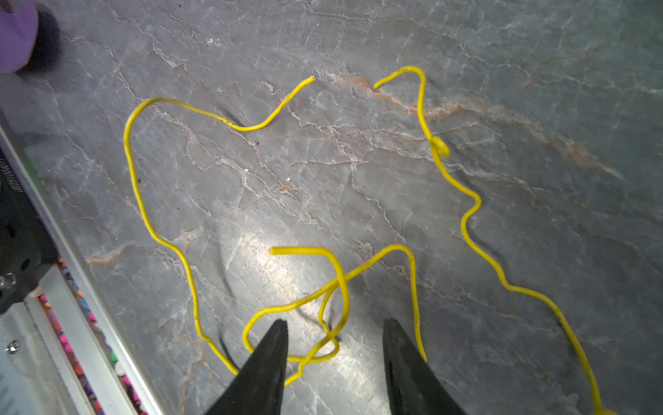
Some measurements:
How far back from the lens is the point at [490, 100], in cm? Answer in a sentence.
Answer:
From where the picture was taken, the point at [490, 100] is about 14.5cm away.
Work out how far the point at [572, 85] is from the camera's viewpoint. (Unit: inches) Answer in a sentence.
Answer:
The camera sees the point at [572, 85] at a depth of 5.4in.
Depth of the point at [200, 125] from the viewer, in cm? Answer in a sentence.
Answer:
The point at [200, 125] is at a depth of 18.5cm.
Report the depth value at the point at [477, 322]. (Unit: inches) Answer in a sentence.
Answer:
From where the picture was taken, the point at [477, 322] is about 5.2in away.
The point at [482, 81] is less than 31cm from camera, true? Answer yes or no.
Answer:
Yes.
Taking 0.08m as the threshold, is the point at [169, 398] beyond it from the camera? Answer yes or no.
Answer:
Yes.
